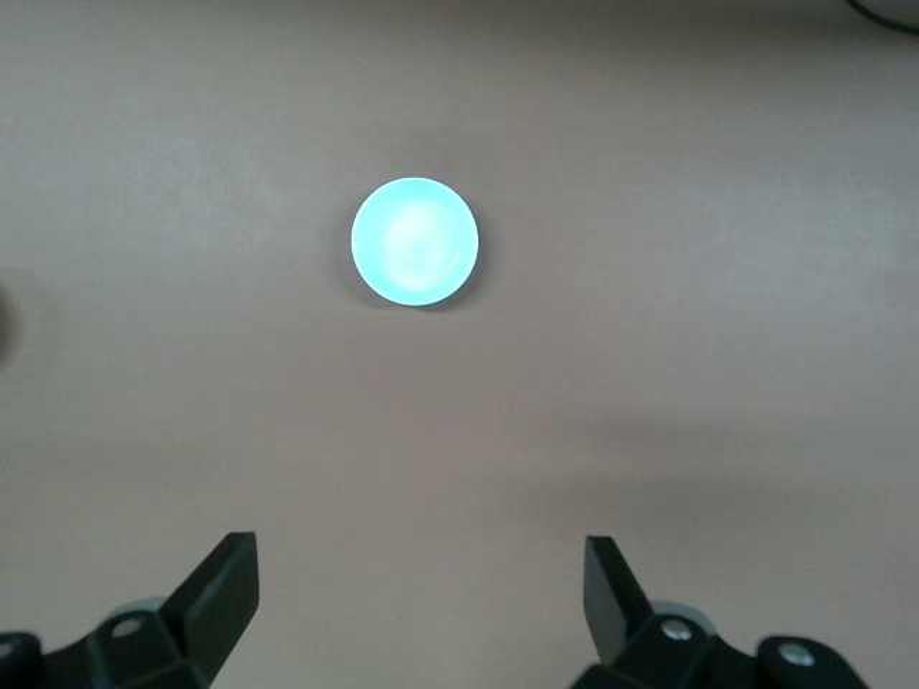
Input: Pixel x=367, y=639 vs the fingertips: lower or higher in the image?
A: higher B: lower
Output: B
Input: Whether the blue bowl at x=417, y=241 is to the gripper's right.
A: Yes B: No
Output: B
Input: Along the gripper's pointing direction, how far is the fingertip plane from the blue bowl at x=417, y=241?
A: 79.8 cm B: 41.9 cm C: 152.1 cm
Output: B
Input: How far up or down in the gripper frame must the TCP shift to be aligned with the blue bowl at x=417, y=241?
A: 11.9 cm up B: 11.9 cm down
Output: A
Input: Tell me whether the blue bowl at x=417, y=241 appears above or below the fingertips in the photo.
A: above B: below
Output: A
